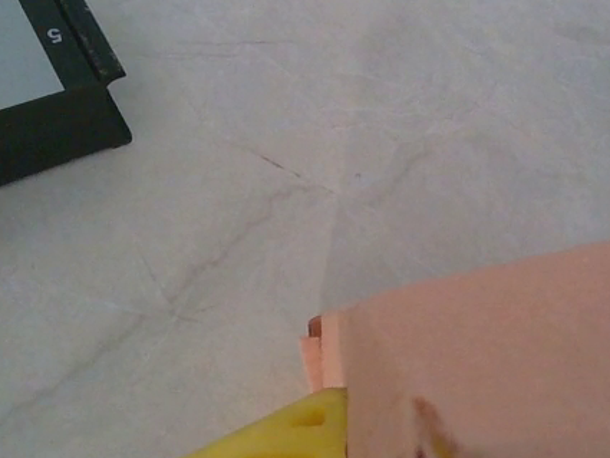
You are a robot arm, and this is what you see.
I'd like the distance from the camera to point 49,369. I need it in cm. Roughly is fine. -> 18
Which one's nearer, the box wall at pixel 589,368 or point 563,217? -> box wall at pixel 589,368
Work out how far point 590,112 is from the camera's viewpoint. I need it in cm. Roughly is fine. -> 27
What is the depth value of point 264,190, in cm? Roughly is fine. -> 22
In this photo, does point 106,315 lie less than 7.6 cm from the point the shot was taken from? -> No
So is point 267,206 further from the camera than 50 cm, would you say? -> No
